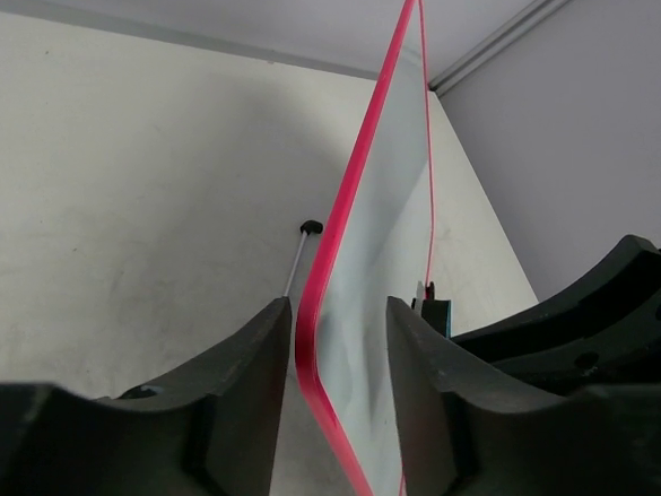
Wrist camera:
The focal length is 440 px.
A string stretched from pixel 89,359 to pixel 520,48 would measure 31 inches.
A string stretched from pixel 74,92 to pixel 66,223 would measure 5 inches.
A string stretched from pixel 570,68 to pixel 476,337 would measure 26 inches.
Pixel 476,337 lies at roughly 9 inches from the camera.
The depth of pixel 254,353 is 4 inches.
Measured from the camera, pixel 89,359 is 11 inches away.
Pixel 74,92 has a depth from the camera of 13 inches.
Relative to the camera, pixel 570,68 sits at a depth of 28 inches.
